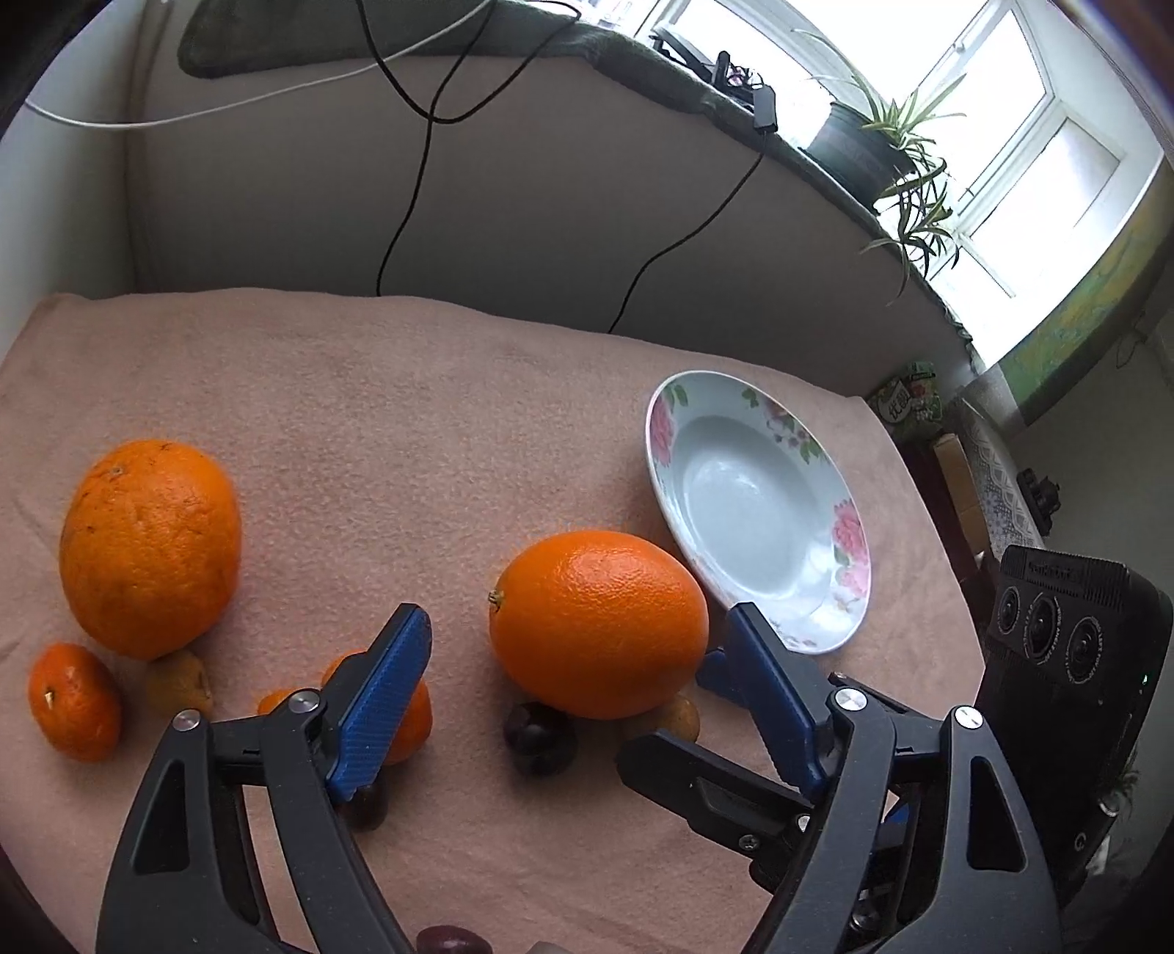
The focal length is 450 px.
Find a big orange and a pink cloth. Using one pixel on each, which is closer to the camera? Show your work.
Big orange: at (598, 623), depth ≈ 12.2 cm
Pink cloth: at (367, 412), depth ≈ 18.3 cm
Depths: 12.2 < 18.3
Answer: big orange
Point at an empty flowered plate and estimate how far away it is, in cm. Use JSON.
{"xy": [754, 505], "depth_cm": 26.4}
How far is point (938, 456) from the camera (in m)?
0.698
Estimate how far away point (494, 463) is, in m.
0.201
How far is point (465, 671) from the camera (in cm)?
14.9
